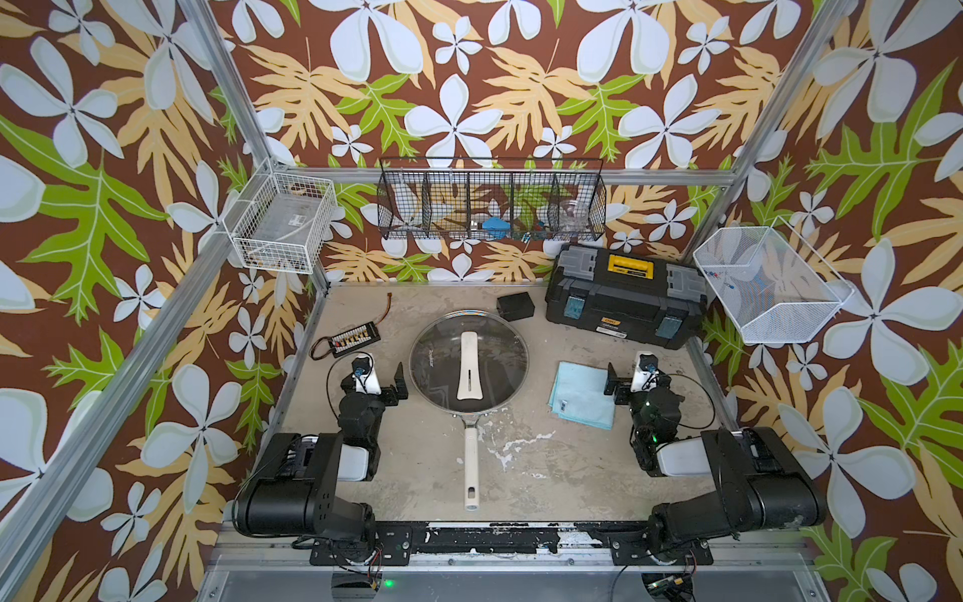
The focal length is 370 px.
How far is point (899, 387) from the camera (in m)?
0.578
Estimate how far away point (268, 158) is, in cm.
89.6
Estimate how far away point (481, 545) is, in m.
0.763
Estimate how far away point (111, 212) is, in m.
0.537
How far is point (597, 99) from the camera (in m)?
0.824
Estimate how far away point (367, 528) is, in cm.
66.8
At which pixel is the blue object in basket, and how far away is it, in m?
(497, 227), 0.964 m
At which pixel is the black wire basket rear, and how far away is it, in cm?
(470, 197), 98.6 cm
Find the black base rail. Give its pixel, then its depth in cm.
(627, 542), 75.6 cm
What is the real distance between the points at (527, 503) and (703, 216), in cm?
92.5
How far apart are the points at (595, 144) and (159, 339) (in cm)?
97.4
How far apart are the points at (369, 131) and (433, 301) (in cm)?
51.3
